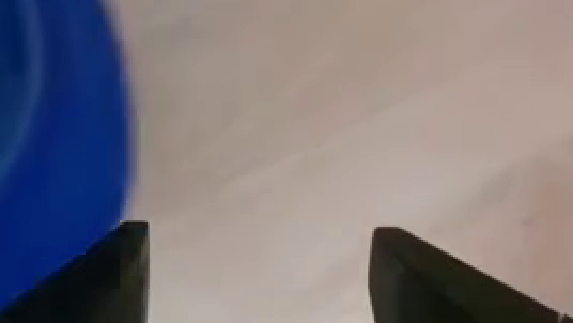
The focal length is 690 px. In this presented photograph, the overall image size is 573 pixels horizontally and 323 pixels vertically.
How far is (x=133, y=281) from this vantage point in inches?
3.40

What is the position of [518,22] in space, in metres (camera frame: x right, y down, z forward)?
(0.055, -0.034, 0.174)

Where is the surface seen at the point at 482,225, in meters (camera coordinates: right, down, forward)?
(0.053, 0.018, 0.201)

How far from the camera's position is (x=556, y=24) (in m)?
0.178

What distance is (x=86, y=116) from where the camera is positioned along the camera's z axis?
0.150 metres

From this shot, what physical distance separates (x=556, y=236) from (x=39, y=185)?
14.6 centimetres

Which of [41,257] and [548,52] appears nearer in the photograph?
[41,257]

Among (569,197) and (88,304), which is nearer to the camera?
(88,304)

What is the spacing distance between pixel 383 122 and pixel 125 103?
0.064m

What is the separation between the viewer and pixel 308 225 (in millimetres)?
183

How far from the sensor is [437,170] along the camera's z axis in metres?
0.187

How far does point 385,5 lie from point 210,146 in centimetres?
5.2

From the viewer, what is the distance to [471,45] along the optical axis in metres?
0.173

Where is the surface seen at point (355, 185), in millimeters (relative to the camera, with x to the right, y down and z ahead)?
(17, 6, 182)

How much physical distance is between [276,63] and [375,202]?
49 mm

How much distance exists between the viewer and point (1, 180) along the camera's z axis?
149mm

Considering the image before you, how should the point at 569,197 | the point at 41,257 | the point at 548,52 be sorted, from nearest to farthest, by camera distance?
the point at 41,257, the point at 548,52, the point at 569,197

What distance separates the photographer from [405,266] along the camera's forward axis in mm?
94

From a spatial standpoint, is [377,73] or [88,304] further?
[377,73]

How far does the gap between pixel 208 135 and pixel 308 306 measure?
2.45 inches

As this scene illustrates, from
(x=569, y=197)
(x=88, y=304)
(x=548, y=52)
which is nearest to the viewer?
(x=88, y=304)

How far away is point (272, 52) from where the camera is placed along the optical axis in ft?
0.517

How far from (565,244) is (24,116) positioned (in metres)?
0.158
